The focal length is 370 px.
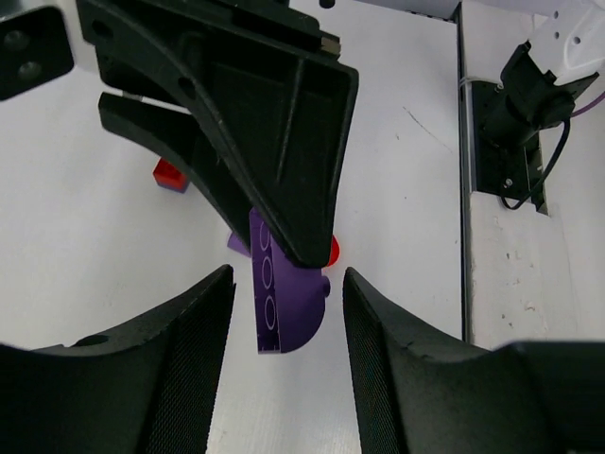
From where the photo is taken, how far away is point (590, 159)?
55.4cm

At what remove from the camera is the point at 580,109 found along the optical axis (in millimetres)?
563

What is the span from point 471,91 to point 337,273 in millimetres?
361

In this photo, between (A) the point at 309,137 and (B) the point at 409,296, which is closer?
(A) the point at 309,137

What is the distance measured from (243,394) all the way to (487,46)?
0.640m

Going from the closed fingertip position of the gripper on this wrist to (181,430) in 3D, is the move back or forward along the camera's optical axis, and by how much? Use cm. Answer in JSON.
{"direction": "back", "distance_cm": 6.0}

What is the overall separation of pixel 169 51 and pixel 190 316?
0.088 meters

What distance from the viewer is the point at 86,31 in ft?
0.414

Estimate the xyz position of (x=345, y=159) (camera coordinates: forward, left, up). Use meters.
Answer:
(0.493, -0.059, 0.093)

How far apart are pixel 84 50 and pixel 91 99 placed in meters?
0.365

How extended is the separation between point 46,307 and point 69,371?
40.8cm

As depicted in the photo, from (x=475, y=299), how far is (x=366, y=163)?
21.6 cm

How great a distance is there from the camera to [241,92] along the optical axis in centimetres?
14.1

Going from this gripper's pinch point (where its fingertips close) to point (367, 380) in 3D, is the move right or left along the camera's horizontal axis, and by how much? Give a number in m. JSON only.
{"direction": "right", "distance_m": 0.022}

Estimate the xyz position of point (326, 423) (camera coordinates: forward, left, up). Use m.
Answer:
(0.366, -0.025, -0.193)

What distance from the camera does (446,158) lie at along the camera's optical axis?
1.687 ft

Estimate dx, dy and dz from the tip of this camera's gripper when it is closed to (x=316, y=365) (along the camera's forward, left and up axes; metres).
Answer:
(0.237, -0.022, -0.125)

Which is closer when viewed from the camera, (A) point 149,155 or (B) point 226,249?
(B) point 226,249

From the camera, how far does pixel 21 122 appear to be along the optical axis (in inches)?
18.00

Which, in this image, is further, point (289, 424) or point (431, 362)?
point (289, 424)

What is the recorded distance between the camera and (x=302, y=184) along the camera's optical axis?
0.462 ft

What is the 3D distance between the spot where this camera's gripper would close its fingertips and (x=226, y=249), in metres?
0.286

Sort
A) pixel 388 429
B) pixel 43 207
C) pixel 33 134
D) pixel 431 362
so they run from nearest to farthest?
pixel 431 362, pixel 388 429, pixel 43 207, pixel 33 134

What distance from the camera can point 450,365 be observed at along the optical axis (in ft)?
0.139

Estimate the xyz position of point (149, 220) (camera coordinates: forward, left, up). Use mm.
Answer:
(426, 175, 10)

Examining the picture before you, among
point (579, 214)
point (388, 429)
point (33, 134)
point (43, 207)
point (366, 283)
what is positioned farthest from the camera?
point (579, 214)

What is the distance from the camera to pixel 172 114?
17.4 centimetres
